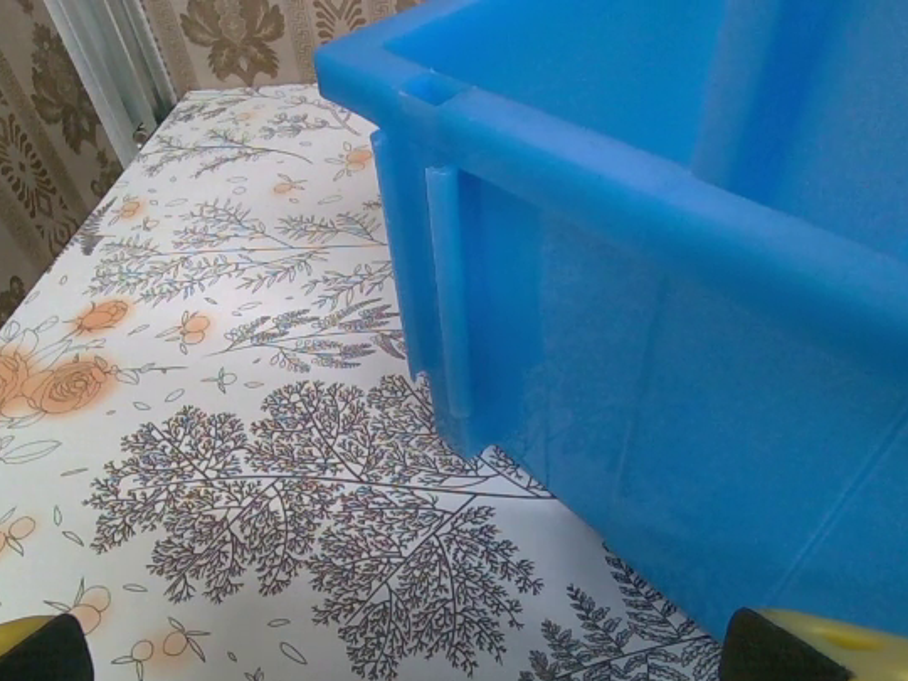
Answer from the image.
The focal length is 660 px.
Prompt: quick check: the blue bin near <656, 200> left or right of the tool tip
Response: right

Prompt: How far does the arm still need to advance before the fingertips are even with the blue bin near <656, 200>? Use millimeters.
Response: 25

